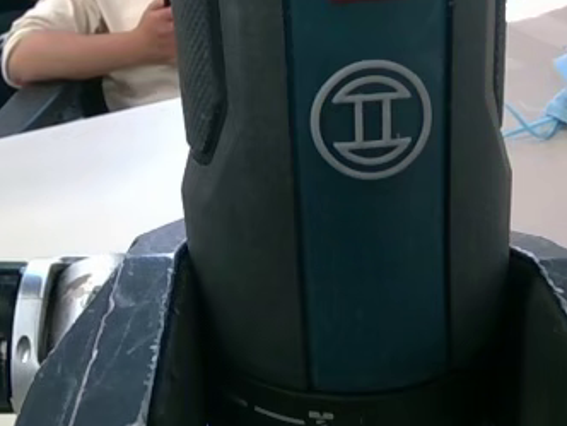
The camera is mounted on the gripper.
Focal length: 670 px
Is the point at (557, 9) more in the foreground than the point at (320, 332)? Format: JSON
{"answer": false}
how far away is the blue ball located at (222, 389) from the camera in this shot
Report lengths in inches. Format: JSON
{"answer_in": null}
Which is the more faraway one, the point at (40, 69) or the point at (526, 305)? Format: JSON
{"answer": "point at (40, 69)"}
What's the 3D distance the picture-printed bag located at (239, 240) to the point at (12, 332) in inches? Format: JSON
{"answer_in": null}
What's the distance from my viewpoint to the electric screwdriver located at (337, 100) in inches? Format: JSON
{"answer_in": 2.5}
